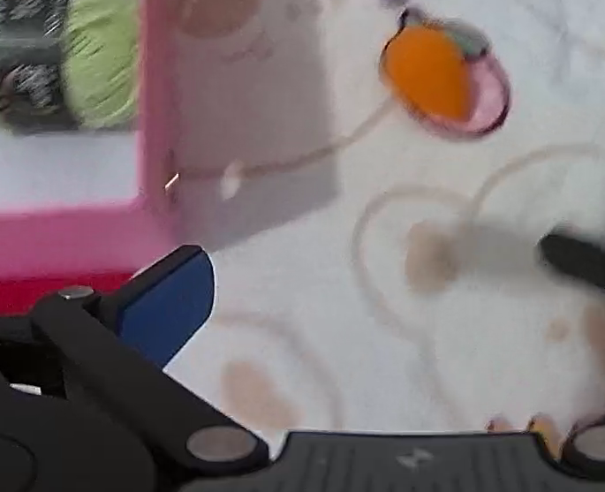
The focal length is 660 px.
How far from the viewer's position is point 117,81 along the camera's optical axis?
28.0cm

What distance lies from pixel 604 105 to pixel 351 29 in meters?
0.156

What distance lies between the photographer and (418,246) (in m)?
0.328

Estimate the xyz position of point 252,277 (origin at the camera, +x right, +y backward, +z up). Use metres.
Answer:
(-0.025, -0.322, -0.016)

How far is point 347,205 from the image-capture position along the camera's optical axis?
0.332 metres

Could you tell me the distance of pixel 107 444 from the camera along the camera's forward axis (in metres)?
0.068

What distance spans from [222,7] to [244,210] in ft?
0.396

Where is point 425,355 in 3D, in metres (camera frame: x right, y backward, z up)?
(0.058, -0.313, -0.054)

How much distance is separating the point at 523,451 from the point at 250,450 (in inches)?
1.12

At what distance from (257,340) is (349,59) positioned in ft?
0.524

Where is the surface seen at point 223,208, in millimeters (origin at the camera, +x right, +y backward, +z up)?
(-40, -331, 18)

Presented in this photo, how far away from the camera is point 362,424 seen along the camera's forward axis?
11.98 inches

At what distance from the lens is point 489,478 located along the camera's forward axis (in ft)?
0.201

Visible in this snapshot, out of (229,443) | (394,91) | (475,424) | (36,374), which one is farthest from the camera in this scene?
(394,91)

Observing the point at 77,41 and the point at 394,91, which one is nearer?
the point at 77,41

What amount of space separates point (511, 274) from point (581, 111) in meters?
0.108

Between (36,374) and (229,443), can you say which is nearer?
(229,443)

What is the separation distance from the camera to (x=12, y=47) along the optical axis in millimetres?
264

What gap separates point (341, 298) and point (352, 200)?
0.051m

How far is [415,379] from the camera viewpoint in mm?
310

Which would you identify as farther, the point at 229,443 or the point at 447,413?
the point at 447,413

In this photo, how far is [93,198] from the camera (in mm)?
321

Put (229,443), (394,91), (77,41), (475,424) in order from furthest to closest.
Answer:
1. (394,91)
2. (475,424)
3. (77,41)
4. (229,443)
